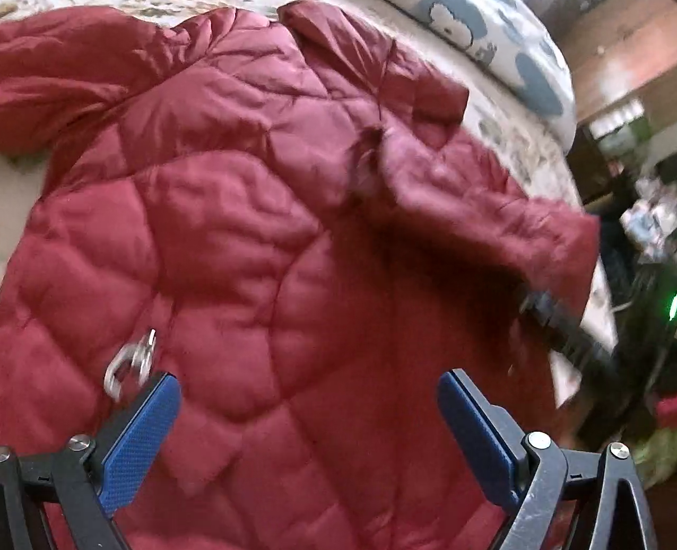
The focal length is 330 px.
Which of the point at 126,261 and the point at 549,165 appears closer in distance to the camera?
the point at 126,261

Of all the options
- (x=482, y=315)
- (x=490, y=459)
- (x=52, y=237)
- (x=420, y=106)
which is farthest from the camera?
(x=420, y=106)

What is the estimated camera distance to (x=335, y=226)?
22.6cm

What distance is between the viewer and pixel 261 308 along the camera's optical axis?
0.18 metres

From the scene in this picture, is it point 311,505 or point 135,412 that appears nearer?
point 135,412

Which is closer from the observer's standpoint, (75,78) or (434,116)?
(75,78)

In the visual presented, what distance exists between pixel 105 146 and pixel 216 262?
0.12 m

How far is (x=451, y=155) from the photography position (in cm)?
36.4

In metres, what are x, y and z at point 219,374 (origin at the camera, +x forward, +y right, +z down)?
(0.157, -0.061, 0.052)

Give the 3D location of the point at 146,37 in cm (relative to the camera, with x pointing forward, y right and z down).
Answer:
(17.9, -15.0, -19.4)

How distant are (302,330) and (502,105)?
0.60 meters

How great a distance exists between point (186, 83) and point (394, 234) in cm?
19.8

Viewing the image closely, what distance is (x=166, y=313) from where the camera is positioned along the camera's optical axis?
156 millimetres

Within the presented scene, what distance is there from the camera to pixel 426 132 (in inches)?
14.10

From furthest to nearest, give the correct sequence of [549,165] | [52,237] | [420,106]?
[549,165], [420,106], [52,237]

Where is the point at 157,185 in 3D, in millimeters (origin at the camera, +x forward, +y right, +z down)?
(171, -108, -55)

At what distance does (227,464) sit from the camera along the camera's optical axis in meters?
0.14

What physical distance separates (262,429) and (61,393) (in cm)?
11.1

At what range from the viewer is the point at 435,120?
37.5 cm

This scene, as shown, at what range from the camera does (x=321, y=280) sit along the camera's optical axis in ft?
0.68

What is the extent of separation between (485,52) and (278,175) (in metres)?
0.68

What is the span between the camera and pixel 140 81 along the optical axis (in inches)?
7.17

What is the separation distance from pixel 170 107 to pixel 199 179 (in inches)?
2.56
